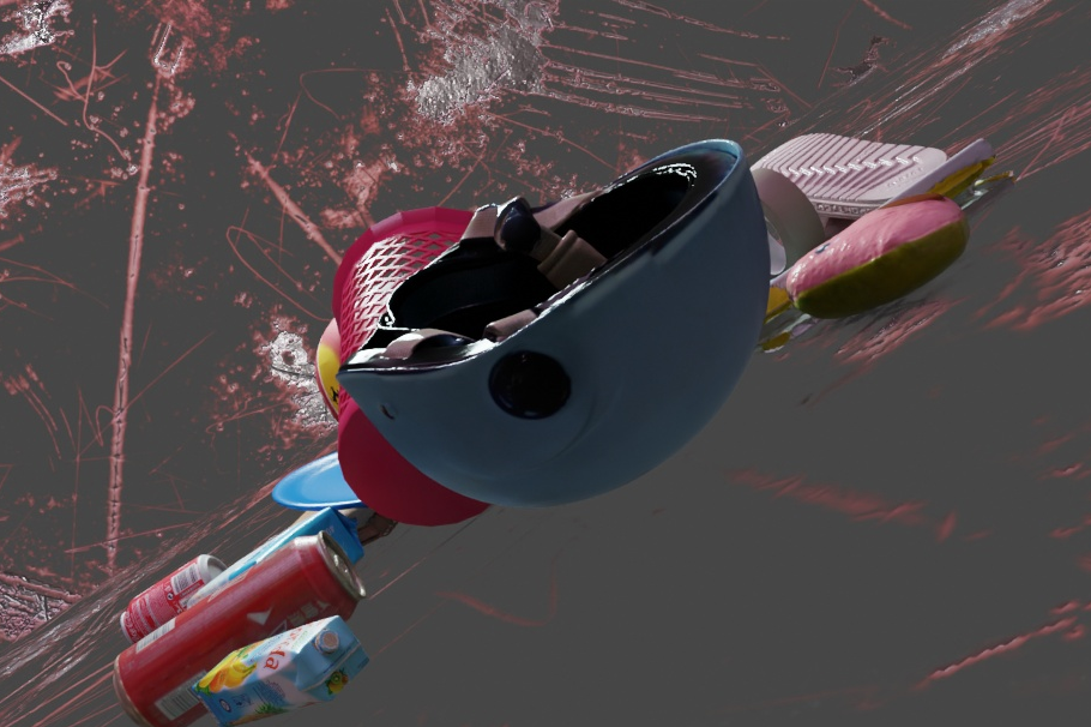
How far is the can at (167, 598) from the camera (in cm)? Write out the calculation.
Edges: (121, 630), (223, 562)
Real size across the line of sight ≈ 12.2 cm
Size in the image = √((223 − 121)² + (630 − 562)²) = 123 px
Focal length ≈ 1100 px
Distance from the camera = focal length × real size ÷ size in the image = 1100 × 12.2 ÷ 123 = 109.1 cm
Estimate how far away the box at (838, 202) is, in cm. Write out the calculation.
Edges: (762, 347), (1006, 174)
Real size across the line of sight ≈ 20.1 cm
Size in the image = √((1006 − 762)² + (347 − 174)²) = 299 px
Distance from the camera = focal length × real size ÷ size in the image = 1100 × 20.1 ÷ 299 = 73.9 cm
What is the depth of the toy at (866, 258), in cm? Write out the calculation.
Edges: (796, 308), (961, 209)
Real size across the line of sight ≈ 11.3 cm
Size in the image = √((961 − 796)² + (308 − 209)²) = 192 px
Distance from the camera = focal length × real size ÷ size in the image = 1100 × 11.3 ÷ 192 = 64.7 cm
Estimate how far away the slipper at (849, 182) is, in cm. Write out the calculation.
Edges: (753, 167), (947, 156)
Real size across the line of sight ≈ 16.6 cm
Size in the image = √((947 − 753)² + (167 − 156)²) = 194 px
Distance from the camera = focal length × real size ÷ size in the image = 1100 × 16.6 ÷ 194 = 94.1 cm
